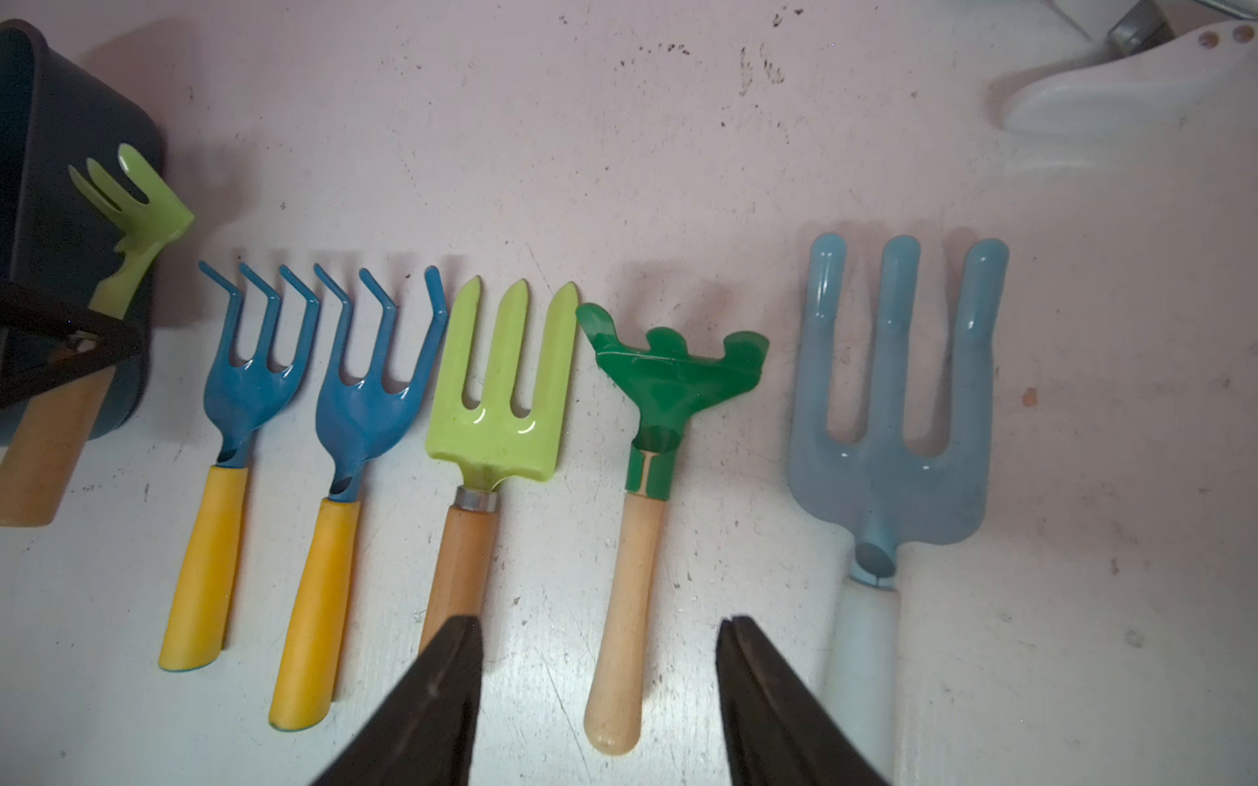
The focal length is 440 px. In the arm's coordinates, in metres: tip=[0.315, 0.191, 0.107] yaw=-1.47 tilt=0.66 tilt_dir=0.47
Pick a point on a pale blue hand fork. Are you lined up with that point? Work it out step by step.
Pale blue hand fork: pixel (897, 495)
Spot straight below the gripper: (675, 556)
Error right in the image ~ 0.082 m
Error up in the image ~ 0.027 m
Image right, in the arm's axes = (cos(yaw), sin(yaw)) = (cos(-1.47), sin(-1.47)) = (0.101, -0.995)
Image up, in the arm's axes = (-sin(yaw), cos(yaw)) = (0.995, 0.101)
Move = error right * image right + error up * image up = 0.082 * (0.101, -0.995) + 0.027 * (0.995, 0.101) = (0.035, -0.079) m
Target = tip + move = (0.315, 0.191) + (0.035, -0.079) = (0.350, 0.112) m
Distance to move = sqrt(0.035**2 + (-0.079)**2) = 0.086 m
Lined up (within 0.02 m)? 0.086 >= 0.02, so no
